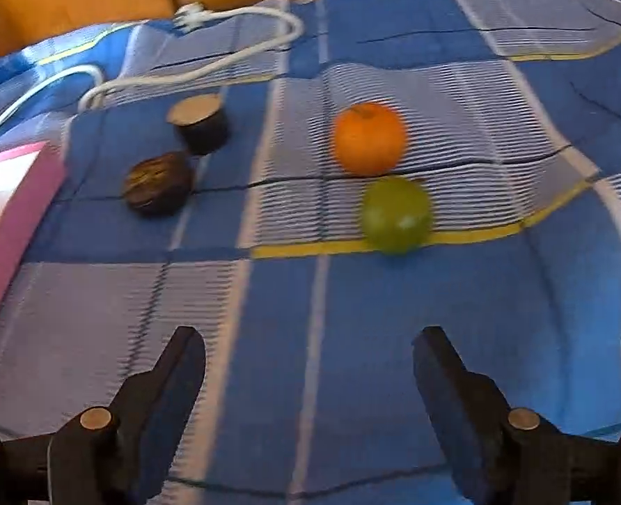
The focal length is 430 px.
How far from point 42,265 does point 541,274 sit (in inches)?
10.56

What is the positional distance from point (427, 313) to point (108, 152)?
0.807ft

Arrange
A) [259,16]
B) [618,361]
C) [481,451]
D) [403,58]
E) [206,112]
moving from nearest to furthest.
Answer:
[481,451] → [618,361] → [206,112] → [403,58] → [259,16]

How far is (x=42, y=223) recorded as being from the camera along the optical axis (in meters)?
0.25

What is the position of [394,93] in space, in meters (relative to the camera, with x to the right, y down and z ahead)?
(0.055, -0.103, 0.263)

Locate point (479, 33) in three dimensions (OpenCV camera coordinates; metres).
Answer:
(0.137, -0.174, 0.293)

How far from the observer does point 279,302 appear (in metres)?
0.18

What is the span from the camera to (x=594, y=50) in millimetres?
257

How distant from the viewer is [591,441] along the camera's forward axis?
0.07 metres

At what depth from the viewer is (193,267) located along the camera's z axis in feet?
0.68

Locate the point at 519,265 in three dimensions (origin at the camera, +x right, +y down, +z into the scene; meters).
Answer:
(0.090, 0.007, 0.170)

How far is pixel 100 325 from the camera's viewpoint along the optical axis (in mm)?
192

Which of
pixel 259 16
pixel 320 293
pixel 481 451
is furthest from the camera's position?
pixel 259 16

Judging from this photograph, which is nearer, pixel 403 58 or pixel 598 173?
pixel 598 173

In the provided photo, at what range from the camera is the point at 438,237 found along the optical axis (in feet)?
0.62

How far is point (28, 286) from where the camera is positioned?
216 mm

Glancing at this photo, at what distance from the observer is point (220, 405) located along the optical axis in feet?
0.52

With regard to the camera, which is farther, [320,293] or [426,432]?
[320,293]

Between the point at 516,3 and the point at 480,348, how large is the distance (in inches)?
13.51

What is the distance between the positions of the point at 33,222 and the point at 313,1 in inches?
12.93

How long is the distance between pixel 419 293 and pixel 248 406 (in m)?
0.08

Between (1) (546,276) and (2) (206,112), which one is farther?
(2) (206,112)

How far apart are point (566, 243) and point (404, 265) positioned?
0.237ft
